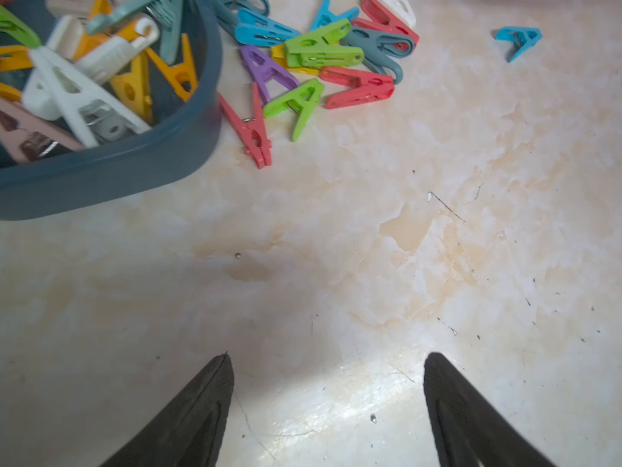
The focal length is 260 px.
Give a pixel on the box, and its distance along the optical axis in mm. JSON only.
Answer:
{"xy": [110, 178], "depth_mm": 123}

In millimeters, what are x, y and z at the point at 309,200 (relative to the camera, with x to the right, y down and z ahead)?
(-1, -22, 180)

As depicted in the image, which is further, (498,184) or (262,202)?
(498,184)

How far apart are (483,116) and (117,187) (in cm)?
27.1

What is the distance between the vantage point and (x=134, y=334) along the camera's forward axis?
151 mm

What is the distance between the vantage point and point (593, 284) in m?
0.20

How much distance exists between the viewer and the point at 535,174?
0.706 ft

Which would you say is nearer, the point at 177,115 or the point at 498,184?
the point at 177,115

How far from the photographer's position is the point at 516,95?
22.8 centimetres

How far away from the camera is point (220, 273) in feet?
0.54

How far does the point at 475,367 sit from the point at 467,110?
0.19m

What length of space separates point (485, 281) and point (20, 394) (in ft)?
0.93

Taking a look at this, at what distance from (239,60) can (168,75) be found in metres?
0.05

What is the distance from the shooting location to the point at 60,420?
14.0 centimetres

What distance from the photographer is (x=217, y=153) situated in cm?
17.6

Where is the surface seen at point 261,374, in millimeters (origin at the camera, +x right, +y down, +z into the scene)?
(-29, 78, 157)

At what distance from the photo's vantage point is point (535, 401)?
18.0 cm

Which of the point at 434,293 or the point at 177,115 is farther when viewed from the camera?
the point at 434,293
